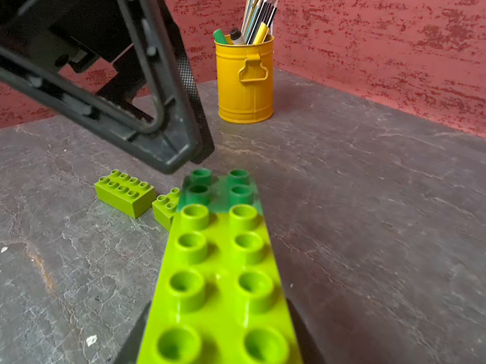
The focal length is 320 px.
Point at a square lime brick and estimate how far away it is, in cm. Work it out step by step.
Position in the image: (128, 194)
Endpoints: (116, 208), (132, 177)
Size in pixels = sqrt((132 - 116)^2 + (208 - 177)^2) = 35 px
Real size: about 3.5 cm
Depth = focal length * real size / size in pixels = 320 * 3.5 / 35 = 32.0 cm
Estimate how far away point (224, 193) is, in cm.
12.0
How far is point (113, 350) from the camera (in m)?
0.210
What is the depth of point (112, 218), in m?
0.325
